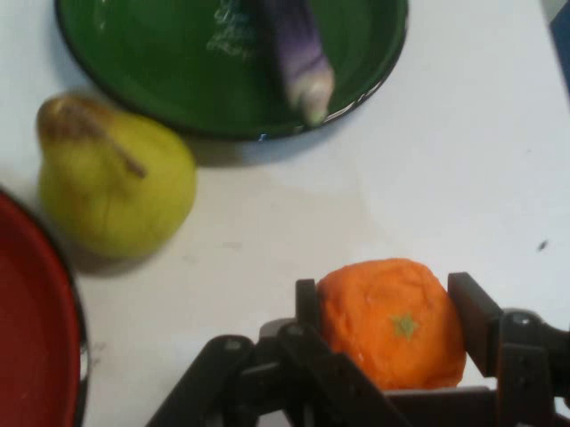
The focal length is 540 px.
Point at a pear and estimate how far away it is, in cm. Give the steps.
Position in the image: (110, 183)
Edge pixels: (41, 153), (188, 214)
Span in pixels = sqrt((188 - 41)^2 + (214 - 153)^2) = 159 px
True span: about 7.5 cm
Distance from the camera = focal length * true span / span in pixels = 540 * 7.5 / 159 = 25.5 cm
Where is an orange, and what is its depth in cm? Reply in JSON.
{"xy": [392, 322], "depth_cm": 15.9}
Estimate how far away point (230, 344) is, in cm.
13.1
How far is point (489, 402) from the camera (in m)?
0.109
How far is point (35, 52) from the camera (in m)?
0.345
